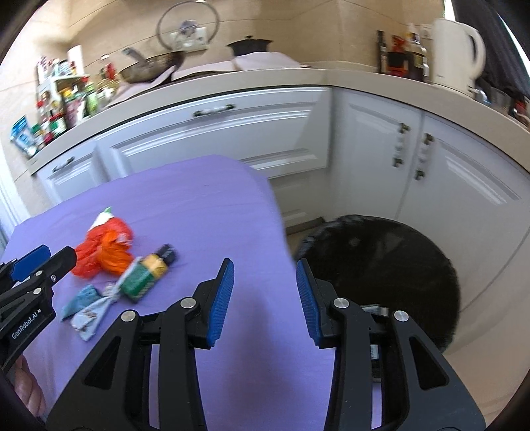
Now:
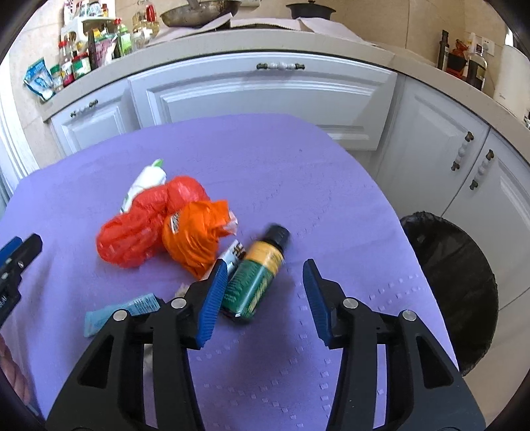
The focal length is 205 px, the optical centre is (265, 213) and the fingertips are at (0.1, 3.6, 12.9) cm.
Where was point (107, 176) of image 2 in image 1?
[82, 222]
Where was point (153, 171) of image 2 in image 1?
[104, 216]
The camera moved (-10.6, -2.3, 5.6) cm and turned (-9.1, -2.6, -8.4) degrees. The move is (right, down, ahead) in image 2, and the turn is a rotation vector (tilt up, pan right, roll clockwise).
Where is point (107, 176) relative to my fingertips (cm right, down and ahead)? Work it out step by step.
Match in image 1: (82, 222)
Lens distortion: too large to triangulate
Depth ≈ 21.9 cm
Right of the camera ≈ -22.1 cm
Down from the camera ≈ -5.2 cm
Offset = (right, down, depth) − fingertips = (-22.1, -5.2, 21.9) − (0.1, 3.6, 12.9) = (-22.2, -8.8, 9.0) cm
Between the fingers? no
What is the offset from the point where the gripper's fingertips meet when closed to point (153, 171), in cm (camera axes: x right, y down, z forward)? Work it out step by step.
Match in image 1: (104, 216)
Lens distortion: too large to triangulate
Depth ≈ 17.8 cm
Right of the camera ≈ -11.1 cm
Down from the camera ≈ -4.2 cm
Offset = (right, down, depth) − fingertips = (-11.1, -4.2, 17.8) − (0.1, 3.6, 12.9) = (-11.2, -7.8, 4.9) cm
Between the fingers? no
